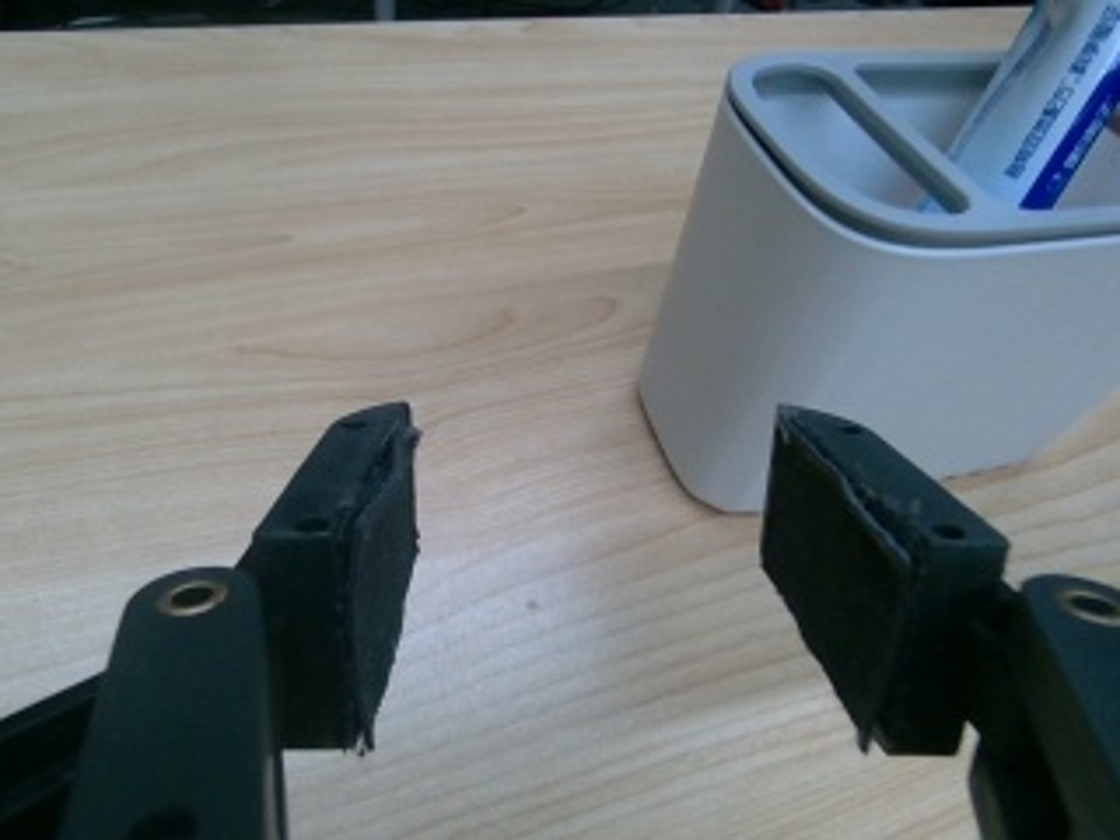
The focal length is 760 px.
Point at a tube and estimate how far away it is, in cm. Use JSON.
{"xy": [1069, 92], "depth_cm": 17.9}
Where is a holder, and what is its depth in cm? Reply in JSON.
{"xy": [943, 299], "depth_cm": 16.7}
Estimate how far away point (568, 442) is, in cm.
25.3
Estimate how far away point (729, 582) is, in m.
0.228
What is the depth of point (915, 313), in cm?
17.1
